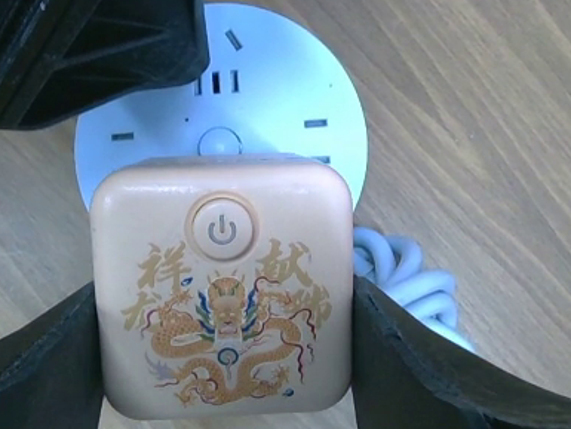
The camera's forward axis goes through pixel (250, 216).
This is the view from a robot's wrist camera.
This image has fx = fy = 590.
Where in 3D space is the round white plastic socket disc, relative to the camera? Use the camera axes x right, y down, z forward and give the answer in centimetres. (0.7, -4.2, 19.9)
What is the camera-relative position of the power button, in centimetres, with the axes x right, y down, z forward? (-0.6, 0.2, 12.5)
